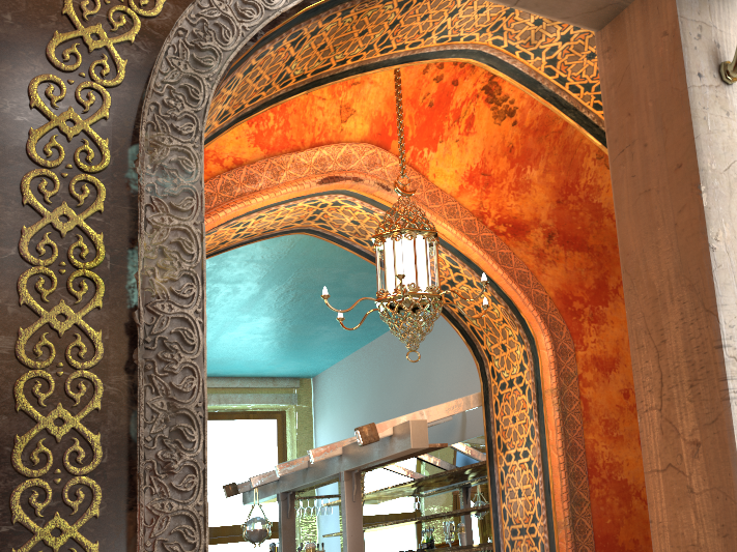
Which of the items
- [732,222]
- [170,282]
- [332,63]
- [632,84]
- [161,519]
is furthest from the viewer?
[332,63]

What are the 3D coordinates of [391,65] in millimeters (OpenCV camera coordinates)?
(131, -1218, 5358)

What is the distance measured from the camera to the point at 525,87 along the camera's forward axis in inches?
226

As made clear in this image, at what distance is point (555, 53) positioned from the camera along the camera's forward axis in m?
5.37

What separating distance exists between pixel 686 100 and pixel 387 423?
22.7 feet

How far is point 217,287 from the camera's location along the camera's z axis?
1011 centimetres

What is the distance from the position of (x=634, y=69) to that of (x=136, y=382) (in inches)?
82.3

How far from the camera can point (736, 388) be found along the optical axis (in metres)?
1.42

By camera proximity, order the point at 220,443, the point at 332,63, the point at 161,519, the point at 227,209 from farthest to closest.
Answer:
the point at 220,443 → the point at 227,209 → the point at 332,63 → the point at 161,519

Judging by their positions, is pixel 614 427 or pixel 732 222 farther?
pixel 614 427

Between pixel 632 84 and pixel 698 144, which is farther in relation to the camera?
pixel 632 84

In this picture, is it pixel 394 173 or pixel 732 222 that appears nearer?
pixel 732 222

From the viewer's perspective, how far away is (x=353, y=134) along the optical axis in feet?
24.2

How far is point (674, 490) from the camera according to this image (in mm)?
1516

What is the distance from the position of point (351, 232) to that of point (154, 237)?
5005mm

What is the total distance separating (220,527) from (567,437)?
7.99 m

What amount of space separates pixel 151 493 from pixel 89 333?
58 centimetres

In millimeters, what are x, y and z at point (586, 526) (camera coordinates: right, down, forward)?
(1883, 2165, 7309)

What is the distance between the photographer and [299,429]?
14.8 m

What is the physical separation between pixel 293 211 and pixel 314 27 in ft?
11.7

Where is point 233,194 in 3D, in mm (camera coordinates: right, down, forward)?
(-967, -594, 7030)

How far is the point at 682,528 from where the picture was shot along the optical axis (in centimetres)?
149

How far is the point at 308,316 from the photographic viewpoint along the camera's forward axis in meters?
11.4
